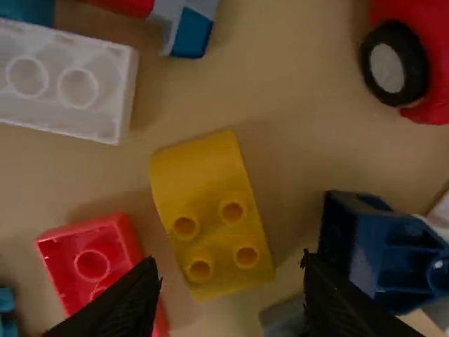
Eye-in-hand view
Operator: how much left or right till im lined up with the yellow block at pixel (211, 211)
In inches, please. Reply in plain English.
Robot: The lateral move that lines the hand up with the yellow block at pixel (211, 211) is 0.3 inches left.
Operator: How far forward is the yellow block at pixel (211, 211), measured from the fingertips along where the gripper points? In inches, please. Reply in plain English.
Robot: Ignoring sideways offset, the yellow block at pixel (211, 211) is ahead of the fingertips along the gripper's axis by 0.3 inches.
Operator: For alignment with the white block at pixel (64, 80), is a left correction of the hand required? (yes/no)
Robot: Yes
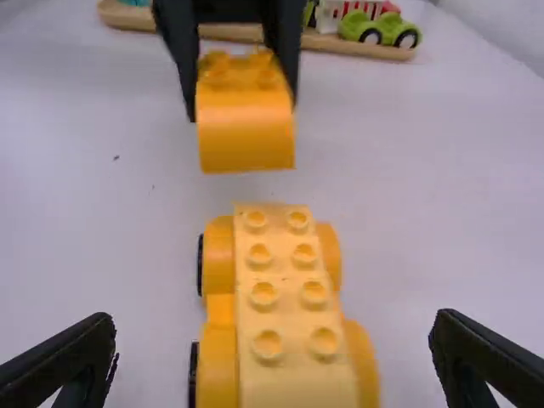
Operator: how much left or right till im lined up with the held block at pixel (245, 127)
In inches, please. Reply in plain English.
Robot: The lateral move that lines the hand up with the held block at pixel (245, 127) is 0.4 inches left.
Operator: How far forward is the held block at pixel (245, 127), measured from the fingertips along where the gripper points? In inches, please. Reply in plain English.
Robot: Ignoring sideways offset, the held block at pixel (245, 127) is ahead of the fingertips along the gripper's axis by 1.5 inches.
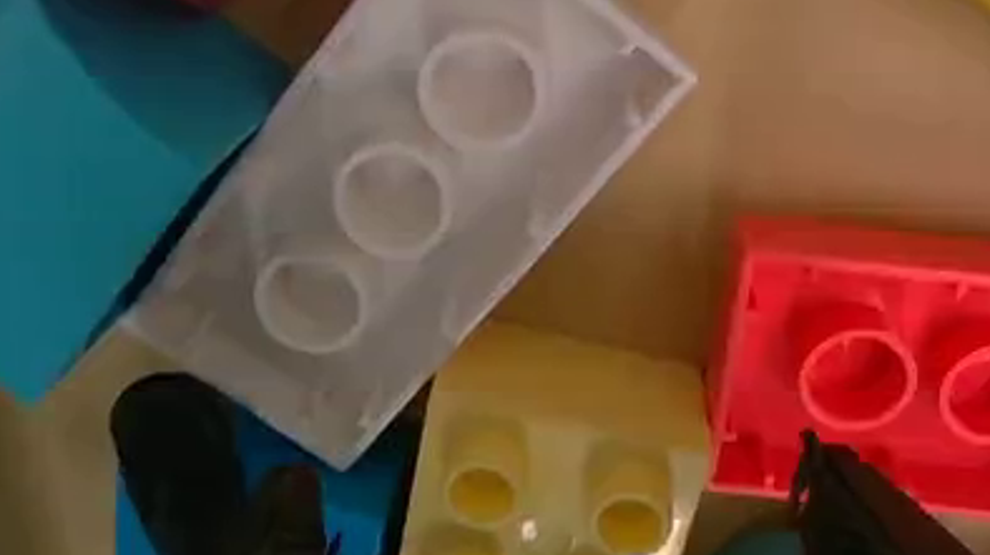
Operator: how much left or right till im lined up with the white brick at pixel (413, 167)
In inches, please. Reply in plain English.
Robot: The lateral move that lines the hand up with the white brick at pixel (413, 167) is 0.6 inches left.
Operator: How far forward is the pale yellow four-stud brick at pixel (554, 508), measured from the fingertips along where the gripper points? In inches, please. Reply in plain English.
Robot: Ignoring sideways offset, the pale yellow four-stud brick at pixel (554, 508) is ahead of the fingertips along the gripper's axis by 0.5 inches.
